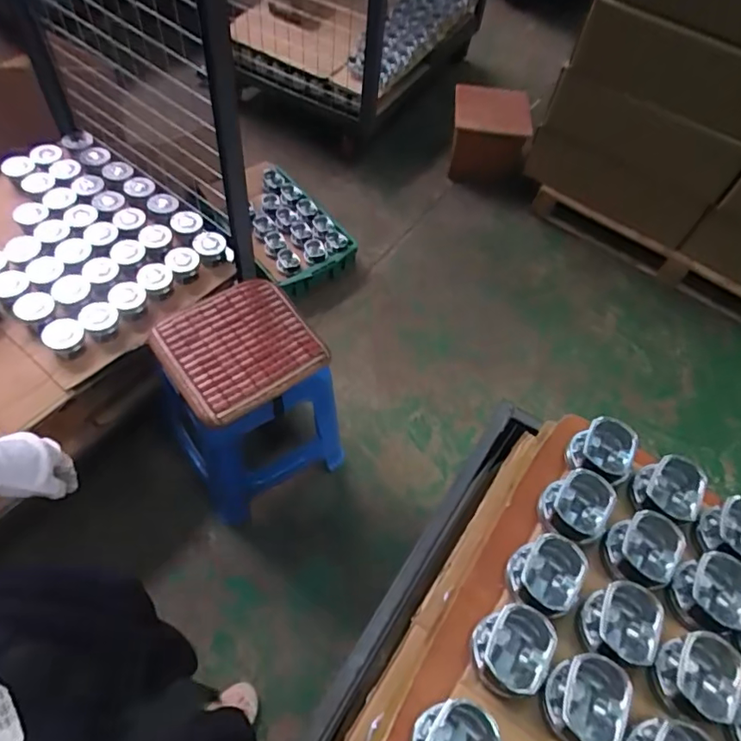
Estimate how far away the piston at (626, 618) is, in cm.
54.6
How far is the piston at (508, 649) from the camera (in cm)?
52.8
